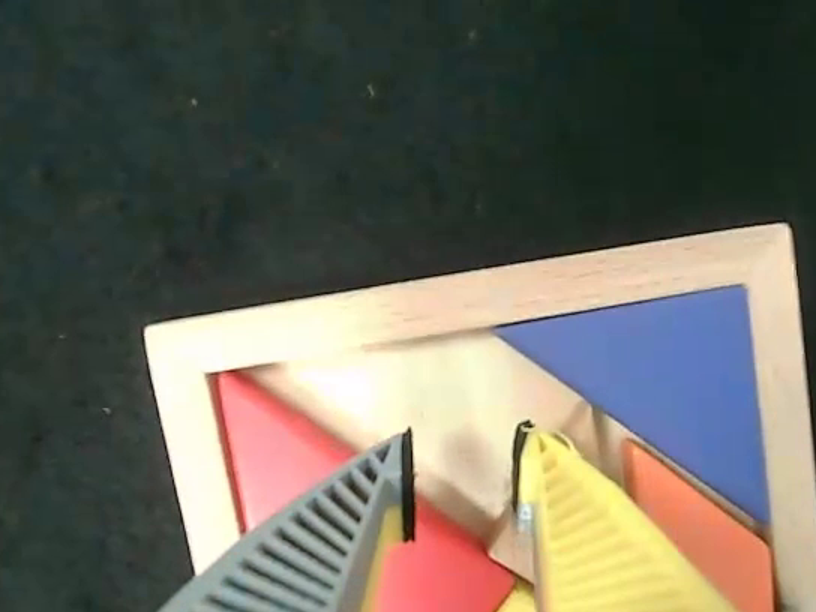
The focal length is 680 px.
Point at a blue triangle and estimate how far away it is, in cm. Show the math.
Location: (656, 369)
Edge pixels: (629, 429), (733, 286)
Span in pixels = √((733 - 629)² + (429 - 286)²) = 177 px
Physical span ≈ 3.4 cm
Distance = focal length · physical span / span in pixels = 680 · 3.4 / 177 = 13.1 cm
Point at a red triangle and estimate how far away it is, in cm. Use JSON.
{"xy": [432, 609], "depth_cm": 13.7}
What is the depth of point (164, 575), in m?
0.14
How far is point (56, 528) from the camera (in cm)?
13.4
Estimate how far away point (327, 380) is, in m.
0.13
